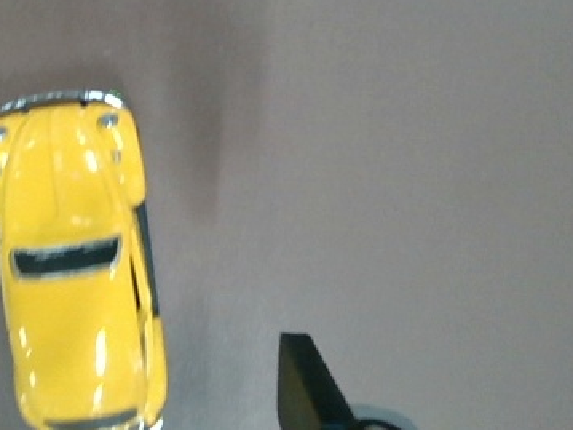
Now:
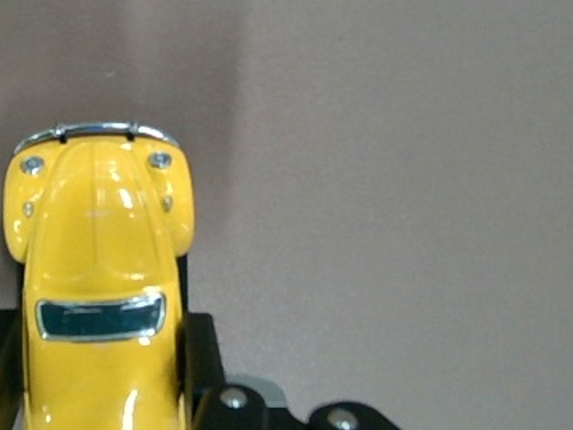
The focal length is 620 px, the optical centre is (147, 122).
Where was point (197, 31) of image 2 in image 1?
[184, 17]
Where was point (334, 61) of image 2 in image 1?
[308, 47]
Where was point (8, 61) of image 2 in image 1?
[14, 41]
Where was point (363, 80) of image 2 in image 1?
[334, 65]
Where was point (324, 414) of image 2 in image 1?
on the gripper
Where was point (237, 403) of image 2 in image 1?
on the gripper
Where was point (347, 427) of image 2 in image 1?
on the gripper
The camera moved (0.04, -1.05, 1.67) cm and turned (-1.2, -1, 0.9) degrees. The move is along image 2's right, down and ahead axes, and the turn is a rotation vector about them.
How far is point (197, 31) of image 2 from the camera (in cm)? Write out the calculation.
Match in image 1: (184, 17)
Lens distortion: small
Without the rotation = (184, 17) rotated by (1.2, 1, -0.9) degrees = (193, 3)
Parallax in y = 3 − 31 = -28 px
Pixels from centre = 3 − 122 = -119 px
Depth = (focal length × move down − pixels from centre × move ahead) / parallax = (620 × (-1.05) − (-119) × 1.67) / (-28) = (-651 − (-198.73)) / (-28) = -452.27 / (-28) = 16.2 cm
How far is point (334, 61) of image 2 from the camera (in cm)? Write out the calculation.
Match in image 1: (308, 47)
Lens distortion: small
Without the rotation = (308, 47) rotated by (1.2, 1, -0.9) degrees = (319, 31)
Parallax in y = 31 − 61 = -30 px
Pixels from centre = 31 − 122 = -91 px
Depth = (focal length × move down − pixels from centre × move ahead) / parallax = (620 × (-1.05) − (-91) × 1.67) / (-30) = (-651 − (-151.97)) / (-30) = -499.03 / (-30) = 16.6 cm
